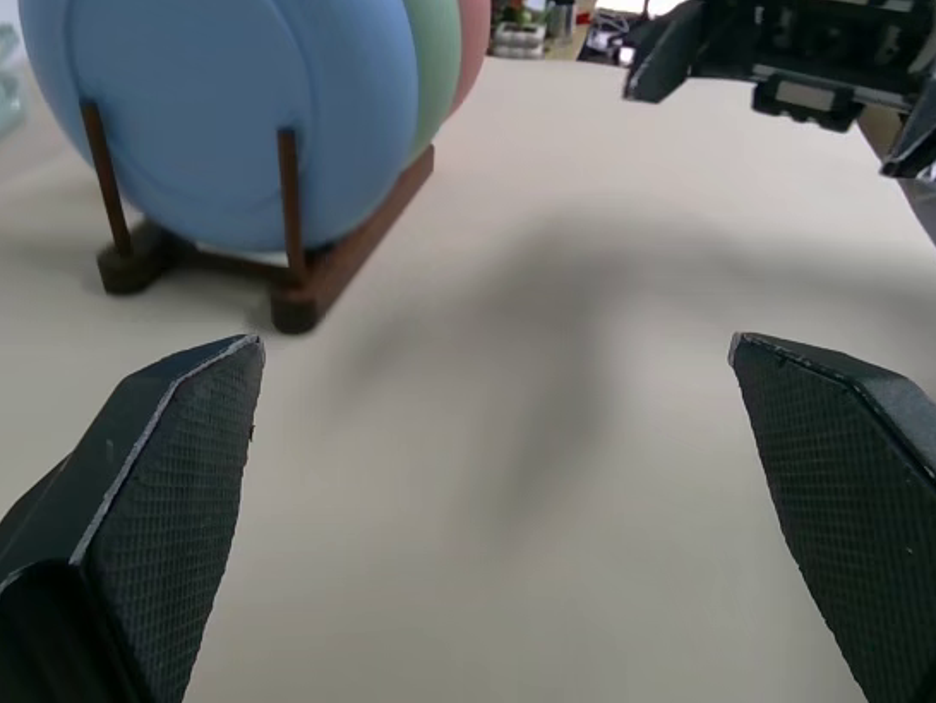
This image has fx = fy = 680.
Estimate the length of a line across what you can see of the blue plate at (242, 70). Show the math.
Real span ≈ 20.4 cm
Endpoints: (33, 70), (458, 70)
Span in pixels = 458 − 33 = 425 px
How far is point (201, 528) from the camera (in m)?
0.077
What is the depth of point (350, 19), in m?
0.258
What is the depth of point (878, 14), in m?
0.230
